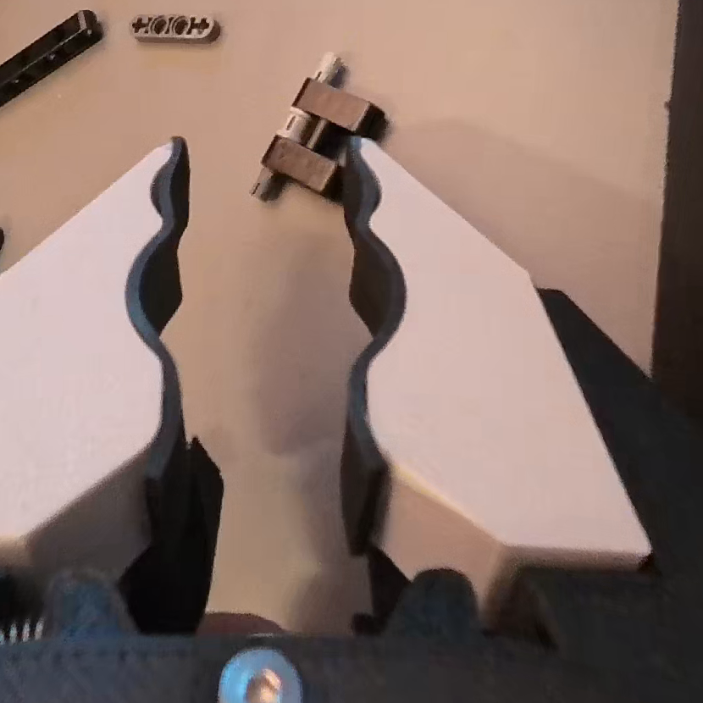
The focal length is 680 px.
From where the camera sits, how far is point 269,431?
162 millimetres

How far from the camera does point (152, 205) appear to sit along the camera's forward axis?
105mm

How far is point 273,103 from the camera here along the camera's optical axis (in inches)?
6.62

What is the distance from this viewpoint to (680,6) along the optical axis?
0.13 meters

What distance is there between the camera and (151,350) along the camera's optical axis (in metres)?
0.08

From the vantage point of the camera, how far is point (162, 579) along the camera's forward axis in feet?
0.52

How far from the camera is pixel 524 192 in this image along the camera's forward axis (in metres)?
0.14

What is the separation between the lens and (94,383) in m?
0.08

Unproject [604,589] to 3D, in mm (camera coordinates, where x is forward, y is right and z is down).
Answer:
(68, 21, 19)

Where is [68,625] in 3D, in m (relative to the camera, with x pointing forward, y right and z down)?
(0.059, -0.024, 0.022)

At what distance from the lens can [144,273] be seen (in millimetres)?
94

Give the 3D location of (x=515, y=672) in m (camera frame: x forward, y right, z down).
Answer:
(0.058, 0.011, 0.023)
